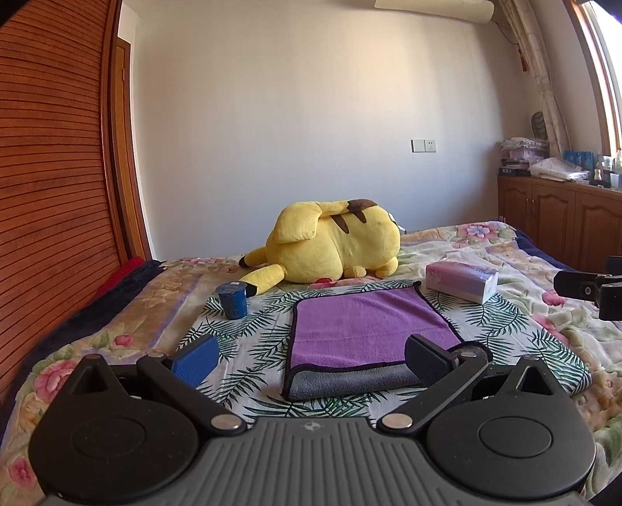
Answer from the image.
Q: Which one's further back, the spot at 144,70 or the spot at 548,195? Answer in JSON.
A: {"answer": "spot at 144,70"}
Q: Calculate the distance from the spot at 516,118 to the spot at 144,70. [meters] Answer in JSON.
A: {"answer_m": 2.67}
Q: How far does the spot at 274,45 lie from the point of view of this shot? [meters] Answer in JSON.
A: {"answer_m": 1.40}
